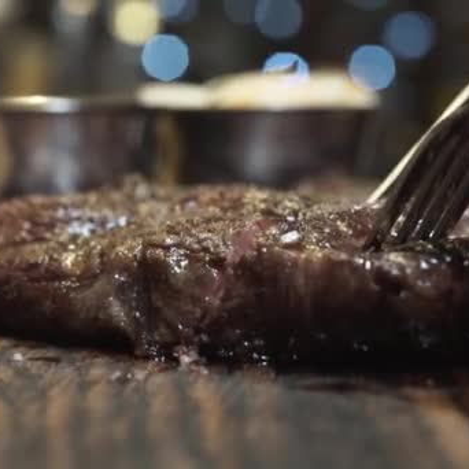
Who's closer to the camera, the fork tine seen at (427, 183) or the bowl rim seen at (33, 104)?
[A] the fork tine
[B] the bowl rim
[A]
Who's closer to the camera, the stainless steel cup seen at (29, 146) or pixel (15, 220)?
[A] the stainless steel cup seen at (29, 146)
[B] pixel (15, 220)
[B]
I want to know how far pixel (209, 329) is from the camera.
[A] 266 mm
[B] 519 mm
[A]
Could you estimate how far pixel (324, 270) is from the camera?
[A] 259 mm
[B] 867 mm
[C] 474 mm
[A]
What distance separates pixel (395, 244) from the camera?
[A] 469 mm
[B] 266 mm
[B]
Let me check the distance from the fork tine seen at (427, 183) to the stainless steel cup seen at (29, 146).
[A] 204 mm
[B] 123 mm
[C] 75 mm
[B]
